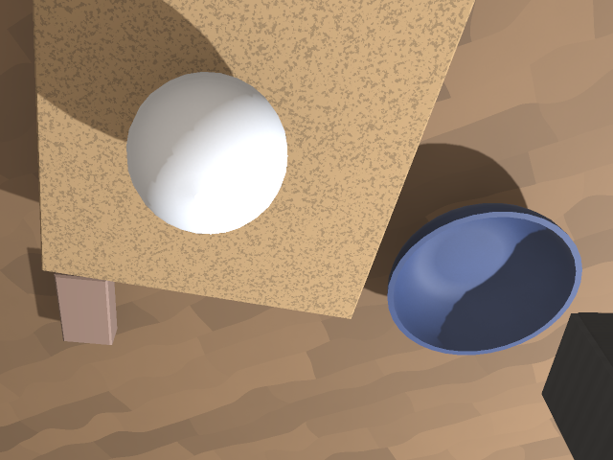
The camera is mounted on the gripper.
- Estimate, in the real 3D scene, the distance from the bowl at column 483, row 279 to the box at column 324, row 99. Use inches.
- The 3D distance between the bowl at column 483, row 279 and the box at column 324, row 99 comes to 6.5 inches.
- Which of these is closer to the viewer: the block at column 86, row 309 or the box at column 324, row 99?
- Of the block at column 86, row 309 and the box at column 324, row 99, the shallower in depth is the box.
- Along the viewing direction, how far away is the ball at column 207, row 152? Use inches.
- From the look of it, the ball at column 207, row 152 is 6.9 inches from the camera.
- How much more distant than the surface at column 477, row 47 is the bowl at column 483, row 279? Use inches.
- The camera's distance to the bowl at column 483, row 279 is greater than its distance to the surface at column 477, row 47 by 2.9 inches.
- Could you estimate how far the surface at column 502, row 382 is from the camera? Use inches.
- In camera coordinates, the surface at column 502, row 382 has a depth of 15.5 inches.
